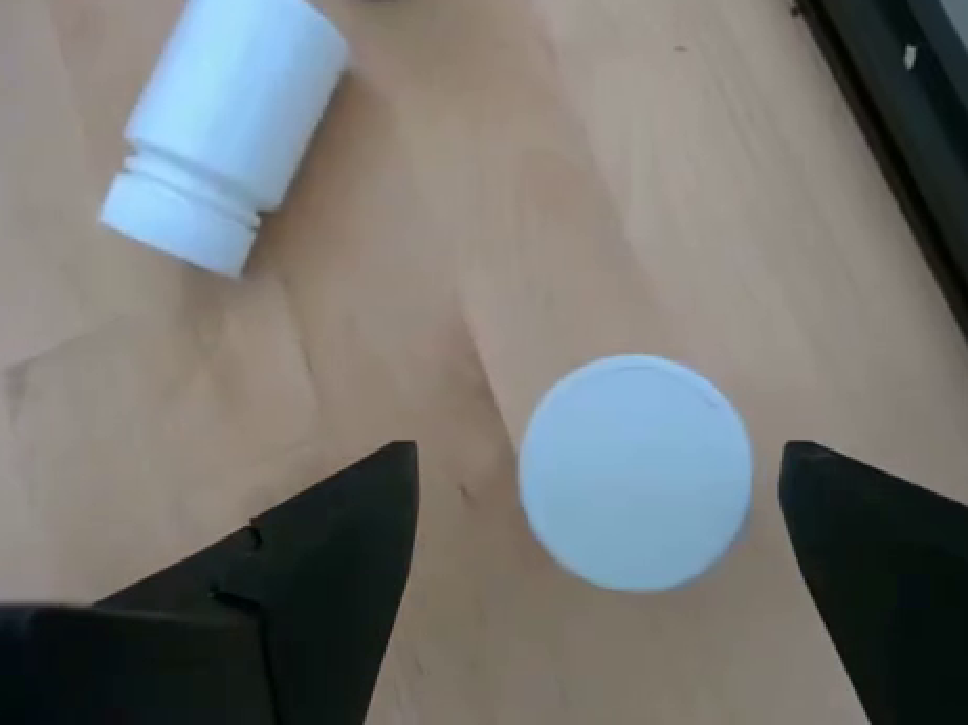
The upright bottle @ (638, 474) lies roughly 11 mm from the fingertips.
